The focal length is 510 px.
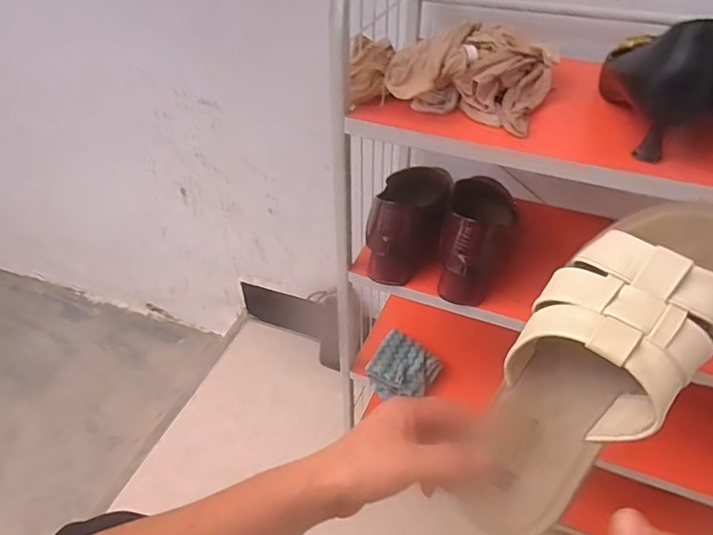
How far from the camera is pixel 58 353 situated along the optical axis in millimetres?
1326

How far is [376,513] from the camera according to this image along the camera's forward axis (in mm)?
816

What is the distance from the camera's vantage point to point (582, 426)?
317 mm

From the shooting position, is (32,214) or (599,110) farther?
(32,214)

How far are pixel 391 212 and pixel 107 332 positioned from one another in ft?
3.567

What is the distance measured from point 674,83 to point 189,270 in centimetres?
101.2

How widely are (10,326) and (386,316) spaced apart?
1.138m

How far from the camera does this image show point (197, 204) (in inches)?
40.15

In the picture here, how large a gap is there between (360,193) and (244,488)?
0.377 m

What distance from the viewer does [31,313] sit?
137.2cm

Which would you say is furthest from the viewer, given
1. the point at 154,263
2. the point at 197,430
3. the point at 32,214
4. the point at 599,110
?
the point at 32,214

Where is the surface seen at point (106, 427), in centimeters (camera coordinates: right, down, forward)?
(-56.2, 35.8, 110.5)

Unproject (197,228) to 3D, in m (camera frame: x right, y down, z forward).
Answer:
(-0.337, -0.082, 1.058)

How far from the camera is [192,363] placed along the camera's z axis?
1196 millimetres

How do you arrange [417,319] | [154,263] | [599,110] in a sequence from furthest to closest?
1. [154,263]
2. [417,319]
3. [599,110]

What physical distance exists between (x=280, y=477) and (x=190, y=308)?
3.355 ft

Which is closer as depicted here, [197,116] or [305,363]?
[197,116]

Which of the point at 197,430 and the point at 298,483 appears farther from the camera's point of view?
the point at 197,430

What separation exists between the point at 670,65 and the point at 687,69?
11mm

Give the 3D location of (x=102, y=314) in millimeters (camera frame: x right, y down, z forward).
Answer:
(-701, 129, 1368)

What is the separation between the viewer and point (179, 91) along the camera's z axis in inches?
33.98

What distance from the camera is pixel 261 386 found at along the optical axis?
39.40 inches

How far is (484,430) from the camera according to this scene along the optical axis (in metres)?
0.332
